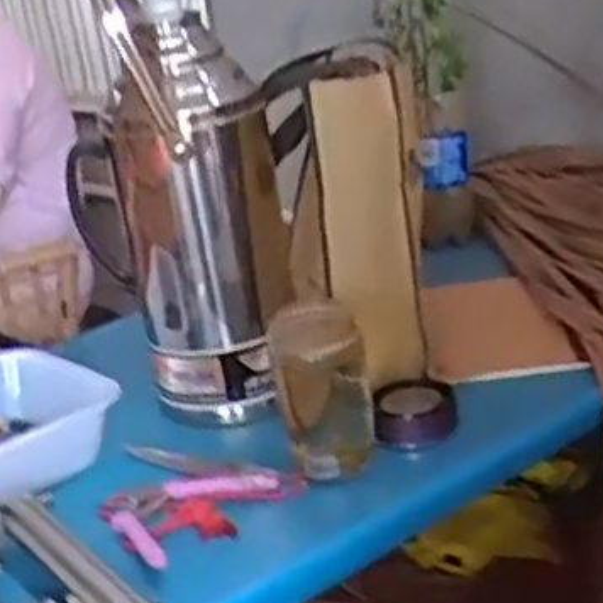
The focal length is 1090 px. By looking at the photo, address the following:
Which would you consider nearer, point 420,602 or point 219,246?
point 219,246

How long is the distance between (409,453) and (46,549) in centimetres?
33.8

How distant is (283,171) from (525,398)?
0.365m

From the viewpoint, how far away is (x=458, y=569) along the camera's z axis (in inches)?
68.14

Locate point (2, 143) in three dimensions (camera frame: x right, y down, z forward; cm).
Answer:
(-56.2, -29.7, 206.0)

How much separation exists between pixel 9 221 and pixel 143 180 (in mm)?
1098

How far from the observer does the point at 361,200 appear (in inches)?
42.00

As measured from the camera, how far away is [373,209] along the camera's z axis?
108.3cm

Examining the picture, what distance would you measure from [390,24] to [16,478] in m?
0.929

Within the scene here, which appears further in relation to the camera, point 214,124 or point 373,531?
point 214,124

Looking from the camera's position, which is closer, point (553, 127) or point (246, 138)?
point (246, 138)

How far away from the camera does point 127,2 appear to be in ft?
3.590

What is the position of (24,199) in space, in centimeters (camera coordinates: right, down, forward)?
(-52.5, -19.4, 207.1)

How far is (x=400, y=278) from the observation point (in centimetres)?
111.6

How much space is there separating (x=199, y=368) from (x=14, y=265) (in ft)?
1.199

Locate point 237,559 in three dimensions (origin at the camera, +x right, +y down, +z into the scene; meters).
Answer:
(-0.050, 0.205, 0.852)

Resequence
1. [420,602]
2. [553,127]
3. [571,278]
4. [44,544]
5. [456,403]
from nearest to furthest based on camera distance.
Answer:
[44,544]
[456,403]
[571,278]
[420,602]
[553,127]

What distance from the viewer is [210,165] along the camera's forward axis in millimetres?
1049

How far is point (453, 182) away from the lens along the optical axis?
162.1cm

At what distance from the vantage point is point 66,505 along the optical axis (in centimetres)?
92.5

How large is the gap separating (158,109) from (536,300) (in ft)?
1.735

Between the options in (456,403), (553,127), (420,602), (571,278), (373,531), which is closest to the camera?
(373,531)

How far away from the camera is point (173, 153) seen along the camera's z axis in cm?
102.9
